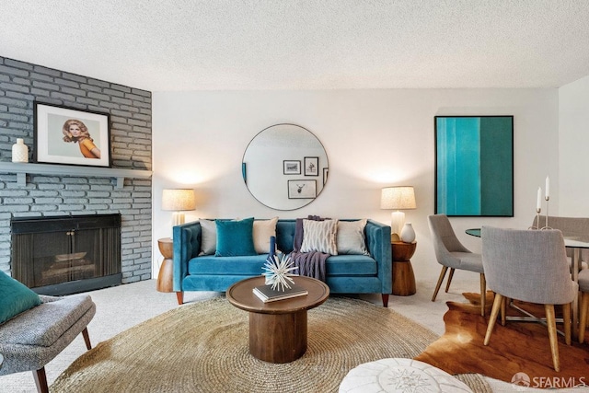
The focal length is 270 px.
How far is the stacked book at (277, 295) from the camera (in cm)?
187.0
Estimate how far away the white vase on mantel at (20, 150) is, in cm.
275.4
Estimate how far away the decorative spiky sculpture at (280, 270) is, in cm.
193.9
